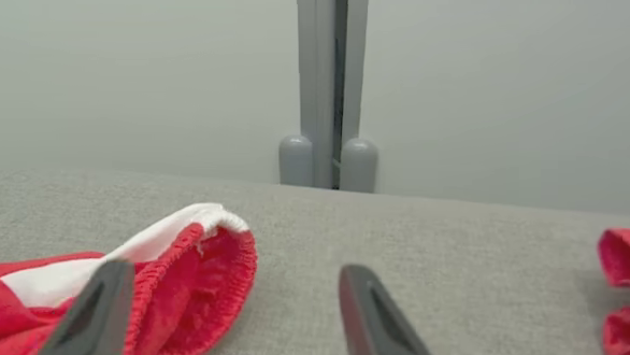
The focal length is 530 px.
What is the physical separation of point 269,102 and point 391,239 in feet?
1.107

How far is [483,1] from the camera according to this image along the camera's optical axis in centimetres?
49.0

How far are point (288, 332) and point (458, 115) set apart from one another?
0.392 m

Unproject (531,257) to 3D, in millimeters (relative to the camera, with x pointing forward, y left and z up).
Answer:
(260, -101, -38)

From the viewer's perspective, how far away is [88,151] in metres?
0.660

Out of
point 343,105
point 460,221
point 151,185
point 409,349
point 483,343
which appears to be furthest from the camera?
point 343,105

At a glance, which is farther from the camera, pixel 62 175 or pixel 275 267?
pixel 62 175

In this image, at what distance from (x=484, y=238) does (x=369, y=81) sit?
0.303 m

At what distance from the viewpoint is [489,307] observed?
8.98 inches

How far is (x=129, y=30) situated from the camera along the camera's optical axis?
557 mm

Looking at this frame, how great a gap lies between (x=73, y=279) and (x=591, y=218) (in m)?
0.266

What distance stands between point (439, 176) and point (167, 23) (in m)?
0.328

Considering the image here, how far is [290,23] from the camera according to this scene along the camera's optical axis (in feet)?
1.729

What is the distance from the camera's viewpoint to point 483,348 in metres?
0.207

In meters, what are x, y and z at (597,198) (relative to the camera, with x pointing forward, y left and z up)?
(0.570, -0.282, -0.023)

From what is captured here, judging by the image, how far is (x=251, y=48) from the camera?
1.794 feet

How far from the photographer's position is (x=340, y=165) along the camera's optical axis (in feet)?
2.006

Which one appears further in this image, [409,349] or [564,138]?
[564,138]

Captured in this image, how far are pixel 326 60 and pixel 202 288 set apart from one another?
15.35 inches

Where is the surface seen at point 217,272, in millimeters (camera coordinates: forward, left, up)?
(199, 38, -37)

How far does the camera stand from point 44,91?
0.621m

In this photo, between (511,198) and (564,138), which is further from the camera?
(511,198)

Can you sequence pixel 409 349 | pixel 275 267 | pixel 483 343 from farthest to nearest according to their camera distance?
1. pixel 275 267
2. pixel 483 343
3. pixel 409 349
